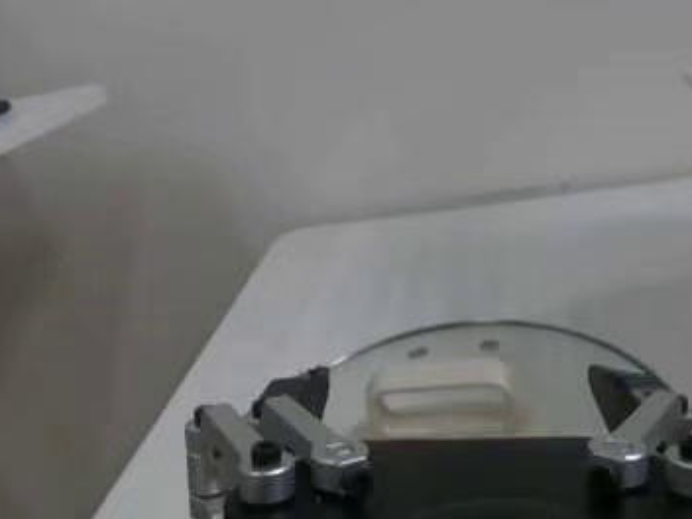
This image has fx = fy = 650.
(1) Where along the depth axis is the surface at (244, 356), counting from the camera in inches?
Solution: 22.5 inches
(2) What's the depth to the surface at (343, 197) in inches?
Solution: 30.8 inches
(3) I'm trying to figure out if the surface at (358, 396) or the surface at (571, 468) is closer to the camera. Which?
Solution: the surface at (571, 468)
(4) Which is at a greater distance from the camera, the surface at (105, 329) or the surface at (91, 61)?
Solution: the surface at (105, 329)
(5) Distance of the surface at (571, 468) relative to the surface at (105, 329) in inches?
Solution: 35.0 inches
